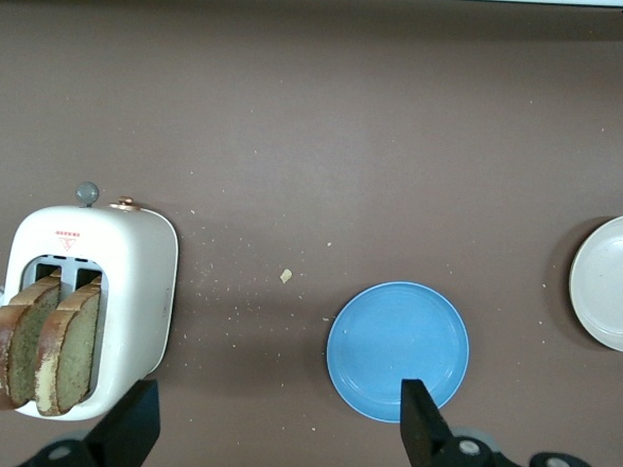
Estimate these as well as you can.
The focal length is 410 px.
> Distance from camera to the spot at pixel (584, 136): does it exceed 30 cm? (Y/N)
Y
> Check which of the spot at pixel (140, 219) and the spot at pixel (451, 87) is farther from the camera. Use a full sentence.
Between the spot at pixel (140, 219) and the spot at pixel (451, 87), the object deeper in the scene is the spot at pixel (451, 87).
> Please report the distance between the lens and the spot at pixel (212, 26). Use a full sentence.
Relative to the camera, the spot at pixel (212, 26) sits at a depth of 56.4 cm.
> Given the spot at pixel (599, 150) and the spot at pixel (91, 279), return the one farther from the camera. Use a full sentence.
In terms of distance to the camera, between the spot at pixel (599, 150) and the spot at pixel (91, 279) the larger belongs to the spot at pixel (599, 150).
